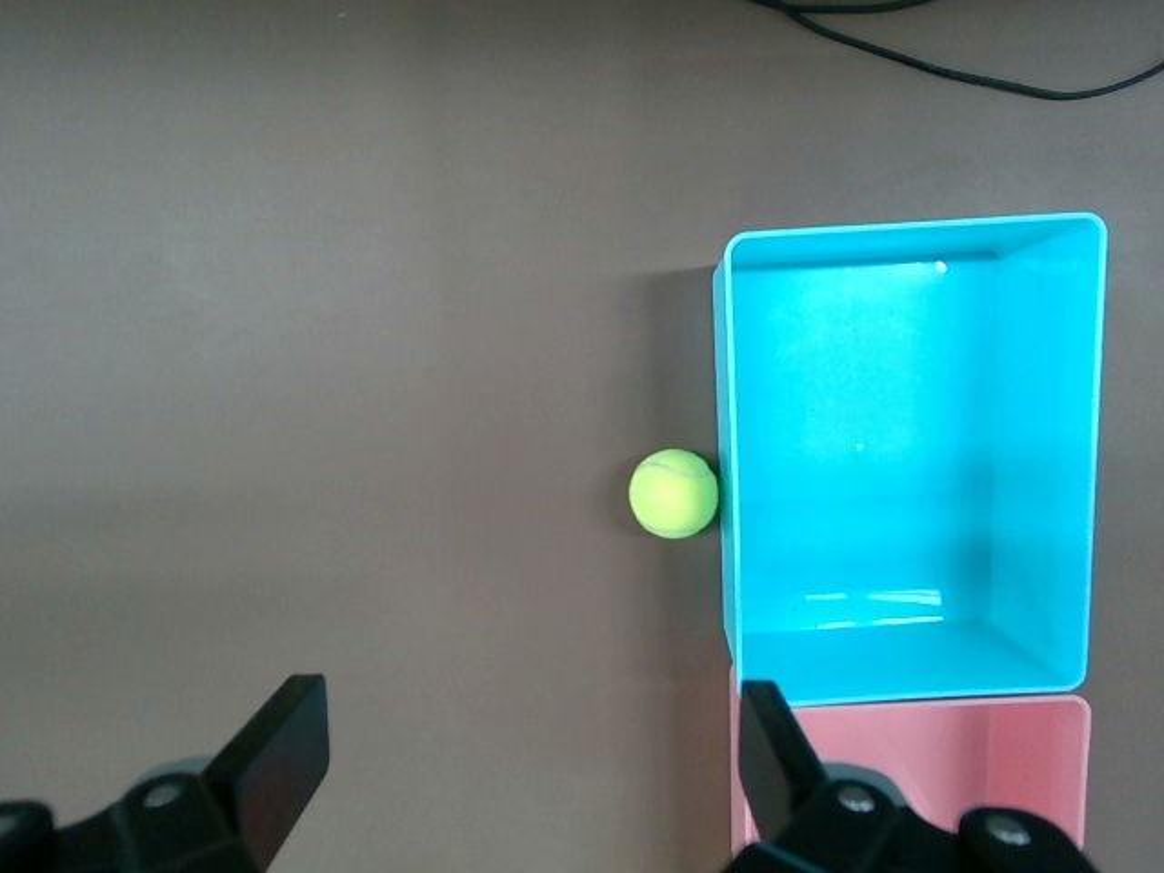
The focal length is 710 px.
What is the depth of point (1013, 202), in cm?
53.0
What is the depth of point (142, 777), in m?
0.59
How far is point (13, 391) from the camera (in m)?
0.55
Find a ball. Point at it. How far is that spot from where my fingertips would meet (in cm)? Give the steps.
Where the fingertips would meet: pixel (540, 695), depth ≈ 16.4 cm
Ball: pixel (673, 493), depth ≈ 50.9 cm
Ahead = object depth − fingertip depth = 50.9 − 16.4 = 34.5 cm
Right of the fingertips ≈ 7.4 cm
Down from the fingertips ≈ -2.1 cm
Distance = √(ahead² + right² + down²) = √(34.5² + 7.4² + (-2.1)²) = 35.3 cm
